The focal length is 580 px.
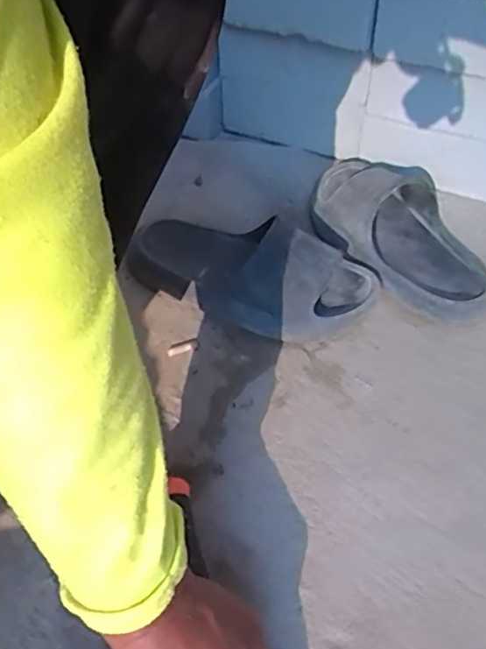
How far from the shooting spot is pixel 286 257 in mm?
532

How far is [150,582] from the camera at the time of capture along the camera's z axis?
1.029 ft

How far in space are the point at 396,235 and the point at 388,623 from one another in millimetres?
381

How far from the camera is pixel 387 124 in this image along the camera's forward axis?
671 mm

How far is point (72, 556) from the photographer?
0.285 m

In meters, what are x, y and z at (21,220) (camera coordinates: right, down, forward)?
(-0.069, -0.032, 0.183)

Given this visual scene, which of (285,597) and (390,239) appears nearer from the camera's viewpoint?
(285,597)

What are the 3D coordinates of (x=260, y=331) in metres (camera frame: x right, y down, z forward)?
(0.017, 0.007, 0.560)

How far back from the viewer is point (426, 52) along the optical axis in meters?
0.598

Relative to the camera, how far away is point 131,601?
1.022 feet

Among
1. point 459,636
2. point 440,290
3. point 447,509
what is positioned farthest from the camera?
point 440,290

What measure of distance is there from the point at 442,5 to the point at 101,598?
0.534 meters

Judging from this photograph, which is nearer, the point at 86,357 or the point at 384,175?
the point at 86,357

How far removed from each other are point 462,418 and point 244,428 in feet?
0.625

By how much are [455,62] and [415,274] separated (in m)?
0.199

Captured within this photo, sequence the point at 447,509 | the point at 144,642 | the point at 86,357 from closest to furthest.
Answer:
the point at 86,357 → the point at 144,642 → the point at 447,509

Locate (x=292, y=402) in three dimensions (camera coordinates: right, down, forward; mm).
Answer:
(44, 71, 523)

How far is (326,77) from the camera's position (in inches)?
25.73

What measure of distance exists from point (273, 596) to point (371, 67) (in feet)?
1.724

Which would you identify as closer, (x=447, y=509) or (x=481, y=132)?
(x=447, y=509)

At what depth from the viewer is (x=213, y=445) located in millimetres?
493

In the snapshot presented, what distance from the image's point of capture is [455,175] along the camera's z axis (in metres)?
0.695
